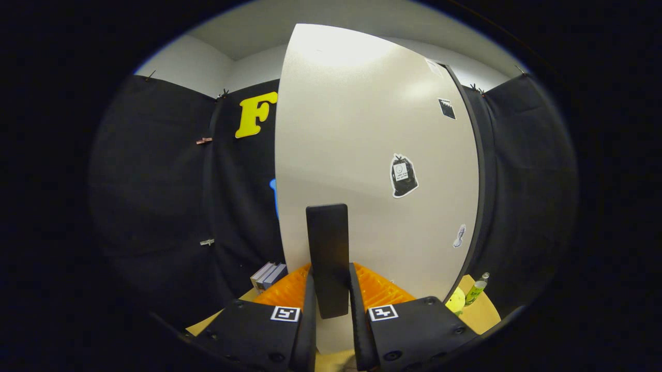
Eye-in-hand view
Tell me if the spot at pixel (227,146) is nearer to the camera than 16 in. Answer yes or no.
no

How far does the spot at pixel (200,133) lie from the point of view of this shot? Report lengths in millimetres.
approx. 713 mm

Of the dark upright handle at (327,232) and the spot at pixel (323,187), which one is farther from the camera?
the spot at pixel (323,187)

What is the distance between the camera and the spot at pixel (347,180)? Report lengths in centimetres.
approx. 16.3 cm

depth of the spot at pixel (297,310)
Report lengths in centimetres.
approx. 6.7 cm

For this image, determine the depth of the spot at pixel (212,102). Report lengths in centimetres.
approx. 75.4 cm

